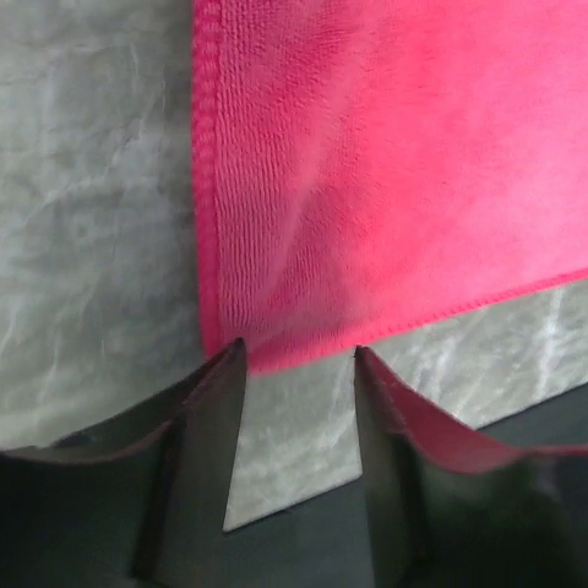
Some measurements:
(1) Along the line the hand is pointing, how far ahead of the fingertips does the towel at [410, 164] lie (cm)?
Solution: About 4 cm
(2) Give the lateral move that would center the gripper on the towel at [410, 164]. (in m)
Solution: Right 0.03 m
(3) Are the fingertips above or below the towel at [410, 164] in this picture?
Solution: Below
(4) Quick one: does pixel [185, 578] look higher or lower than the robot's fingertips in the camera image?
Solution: Lower
